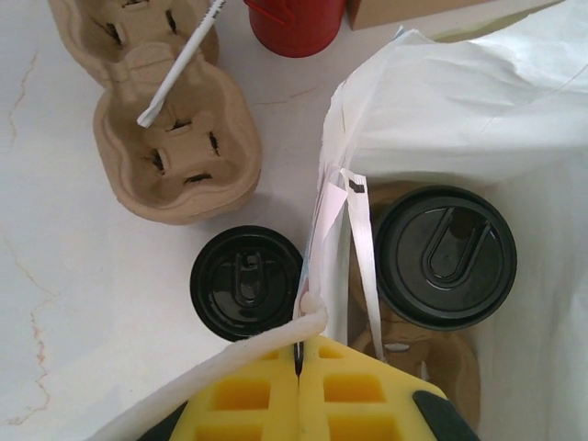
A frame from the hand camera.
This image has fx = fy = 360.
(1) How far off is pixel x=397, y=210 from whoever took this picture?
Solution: 0.215 m
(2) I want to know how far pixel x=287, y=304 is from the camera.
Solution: 0.287 m
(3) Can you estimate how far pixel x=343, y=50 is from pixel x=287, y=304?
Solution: 0.248 m
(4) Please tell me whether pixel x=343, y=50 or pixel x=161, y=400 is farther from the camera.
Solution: pixel x=343, y=50
